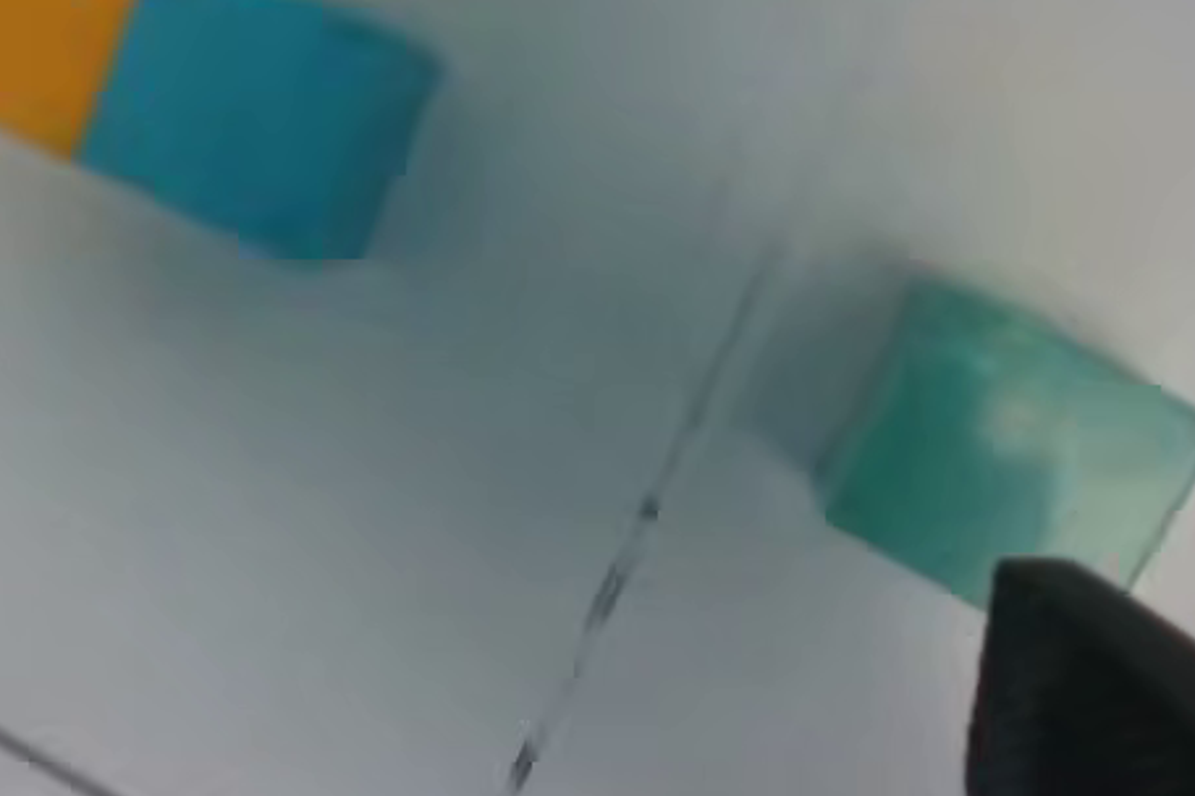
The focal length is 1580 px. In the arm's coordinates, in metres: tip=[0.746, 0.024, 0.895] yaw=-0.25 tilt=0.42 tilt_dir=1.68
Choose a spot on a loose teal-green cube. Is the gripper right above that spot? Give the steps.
Loose teal-green cube: pixel (1010, 441)
Spot straight below the gripper: (570, 396)
Offset right in the picture ~ 0.061 m
Offset up in the picture ~ -0.001 m
Picture right, in the arm's axes = (cos(yaw), sin(yaw)) = (cos(-0.25), sin(-0.25)) = (0.969, -0.247)
Picture up, in the arm's axes = (-sin(yaw), cos(yaw)) = (0.247, 0.969)
Move = offset right * picture right + offset up * picture up = 0.061 * (0.969, -0.247) + (-0.001) * (0.247, 0.969) = (0.059, -0.016) m
Goal = tip + move = (0.746, 0.024) + (0.059, -0.016) = (0.805, 0.008) m
Length of the move = sqrt(0.059**2 + (-0.016)**2) = 0.061 m
Lined up (within 0.02 m)? 0.061 >= 0.02, so no
